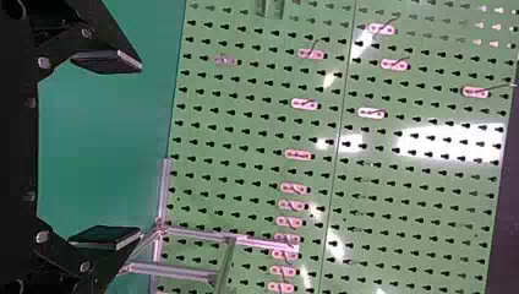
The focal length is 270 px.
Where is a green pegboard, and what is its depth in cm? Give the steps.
Position in the image: (400, 174)
Edge pixels: (170, 146), (502, 146)
Apparent size = 502 - 170 = 332 px
Physical size ≈ 100.1 cm
Depth = focal length · physical size / apparent size = 270 · 100.1 / 332 = 81.4 cm
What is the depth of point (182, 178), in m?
0.78
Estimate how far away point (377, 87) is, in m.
0.77
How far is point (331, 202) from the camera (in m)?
0.78
